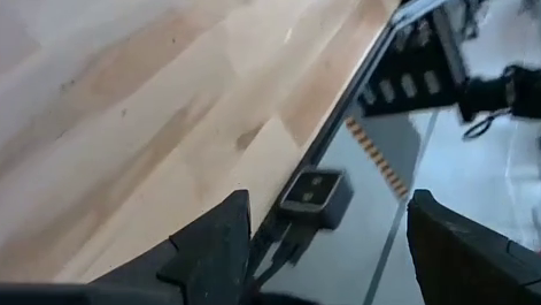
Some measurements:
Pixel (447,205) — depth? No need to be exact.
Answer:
267 centimetres
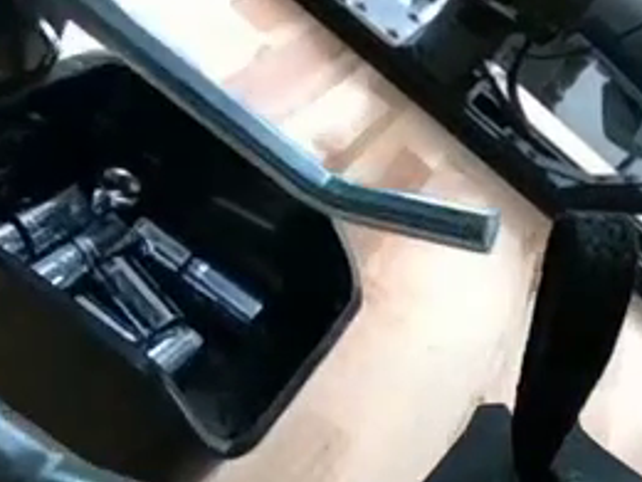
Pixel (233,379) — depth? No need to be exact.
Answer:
24 centimetres
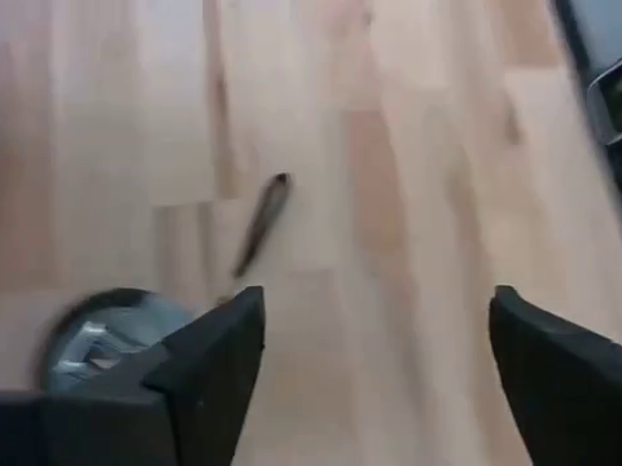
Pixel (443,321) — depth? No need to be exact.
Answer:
22 centimetres
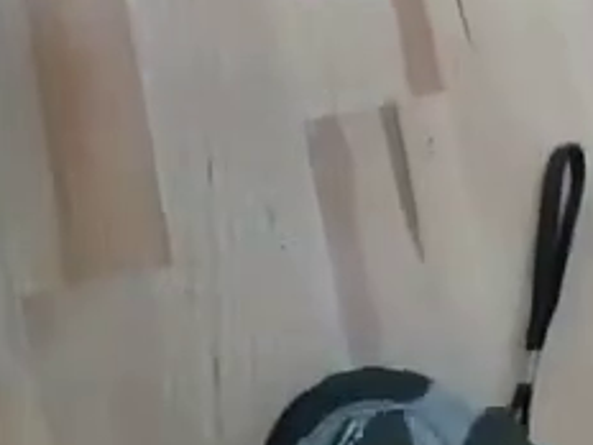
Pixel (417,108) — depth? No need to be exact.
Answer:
25 centimetres
